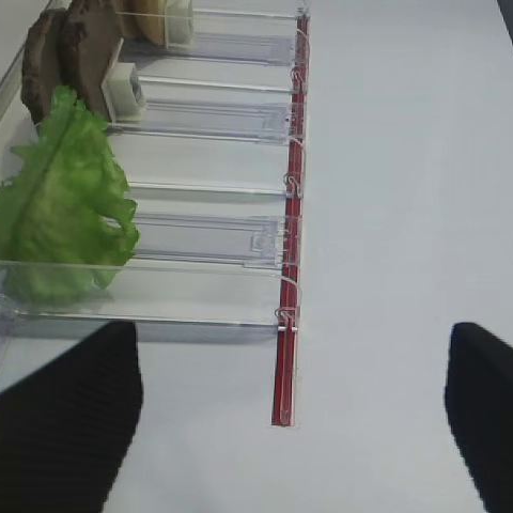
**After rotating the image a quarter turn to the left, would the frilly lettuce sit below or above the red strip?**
below

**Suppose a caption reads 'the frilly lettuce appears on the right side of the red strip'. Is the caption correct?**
no

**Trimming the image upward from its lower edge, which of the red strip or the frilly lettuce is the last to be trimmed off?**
the frilly lettuce

